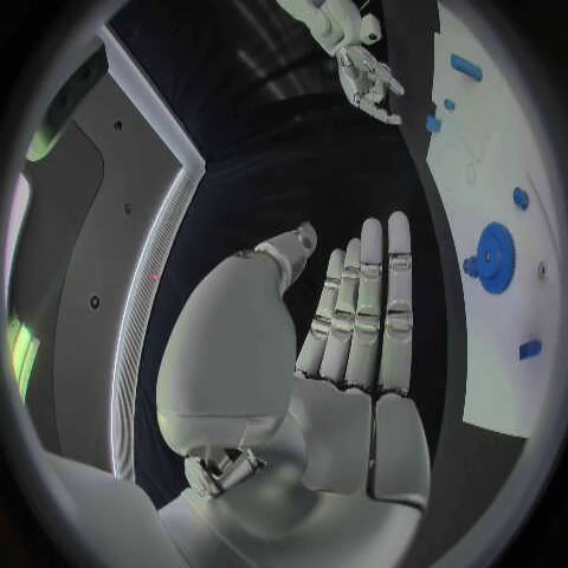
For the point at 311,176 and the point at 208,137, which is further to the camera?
the point at 208,137

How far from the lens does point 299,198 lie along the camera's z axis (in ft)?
2.39

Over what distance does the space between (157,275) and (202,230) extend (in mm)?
506

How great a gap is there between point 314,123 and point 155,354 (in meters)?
1.66

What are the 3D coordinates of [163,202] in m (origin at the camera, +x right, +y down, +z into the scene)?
(-1.060, -0.560, 1.089)

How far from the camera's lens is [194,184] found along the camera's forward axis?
1316mm

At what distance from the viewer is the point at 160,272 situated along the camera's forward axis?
3.442 feet

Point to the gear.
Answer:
[494,253]

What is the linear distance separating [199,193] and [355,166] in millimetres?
1284

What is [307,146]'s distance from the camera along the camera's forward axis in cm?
84.6

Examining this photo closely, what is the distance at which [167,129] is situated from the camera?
100.5cm

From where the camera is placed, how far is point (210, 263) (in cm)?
84.6

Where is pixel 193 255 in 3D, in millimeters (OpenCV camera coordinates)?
(-607, -150, 946)

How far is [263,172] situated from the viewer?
3.036ft

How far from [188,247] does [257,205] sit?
0.57 meters

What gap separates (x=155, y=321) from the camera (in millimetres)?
923

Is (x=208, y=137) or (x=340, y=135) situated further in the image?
(x=208, y=137)

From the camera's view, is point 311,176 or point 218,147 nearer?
point 311,176
